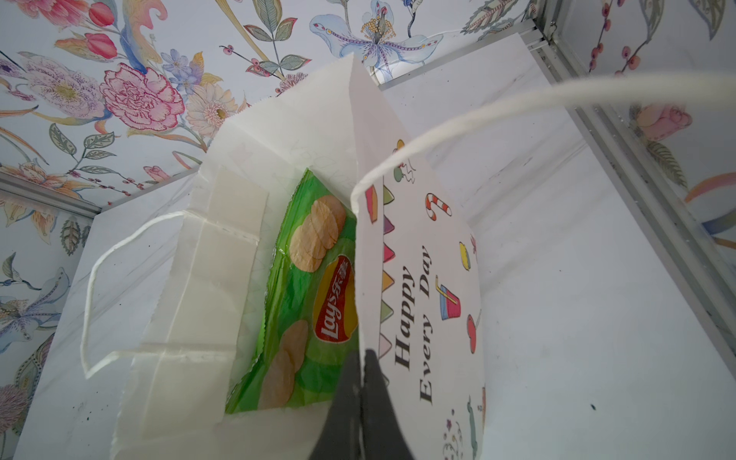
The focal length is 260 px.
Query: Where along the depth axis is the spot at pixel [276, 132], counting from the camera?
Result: About 197mm
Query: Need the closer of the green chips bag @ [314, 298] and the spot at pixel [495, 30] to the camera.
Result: The green chips bag @ [314, 298]
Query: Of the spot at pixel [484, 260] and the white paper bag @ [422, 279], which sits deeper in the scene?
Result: The spot at pixel [484, 260]
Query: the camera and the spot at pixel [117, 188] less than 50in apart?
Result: Yes
